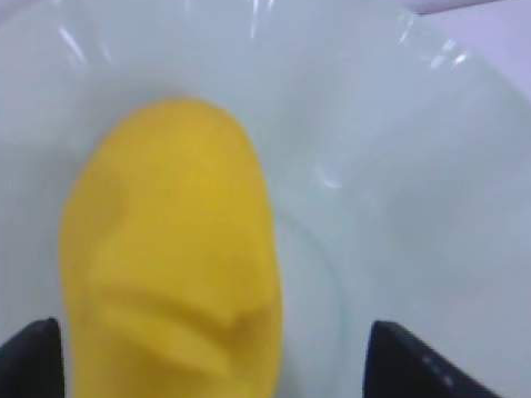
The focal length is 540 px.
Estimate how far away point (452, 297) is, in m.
0.173
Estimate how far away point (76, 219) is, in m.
0.155
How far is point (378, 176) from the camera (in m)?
0.184
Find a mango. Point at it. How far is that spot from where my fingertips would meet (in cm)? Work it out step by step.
Where the fingertips would meet: pixel (212, 374), depth ~ 12.0 cm
Mango: pixel (169, 267), depth ~ 13.5 cm
Forward = object depth - fingertip depth = 13.5 - 12.0 = 1.5 cm
Right of the fingertips ~ -1.0 cm
Down from the fingertips ~ -2.2 cm
Distance = sqrt(forward**2 + right**2 + down**2) = sqrt(1.5**2 + (-1.0)**2 + (-2.2)**2) = 2.8 cm
